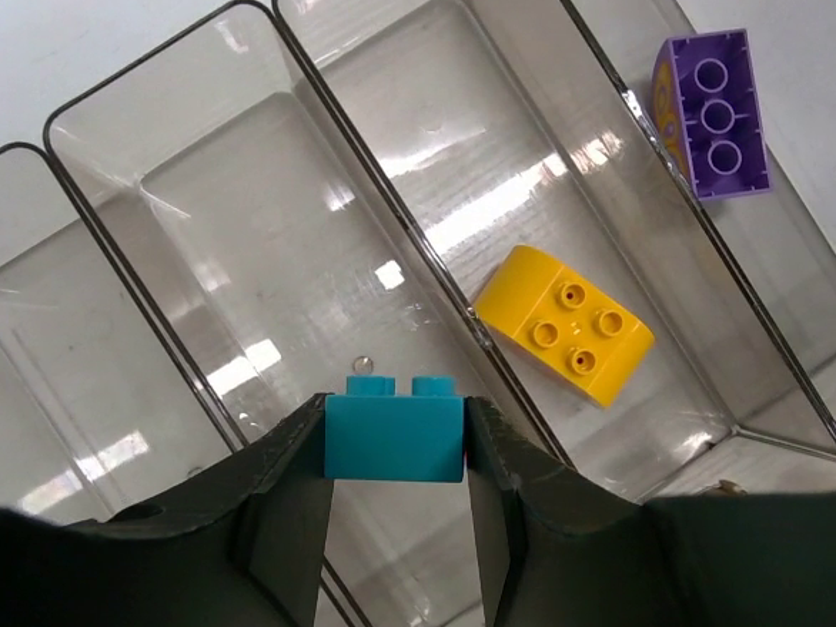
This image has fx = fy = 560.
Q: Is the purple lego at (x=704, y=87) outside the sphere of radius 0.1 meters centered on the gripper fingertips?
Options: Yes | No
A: Yes
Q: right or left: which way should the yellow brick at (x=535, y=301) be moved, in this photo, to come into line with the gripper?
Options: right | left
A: left
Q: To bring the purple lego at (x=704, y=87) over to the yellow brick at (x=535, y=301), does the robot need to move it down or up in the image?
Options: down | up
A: down
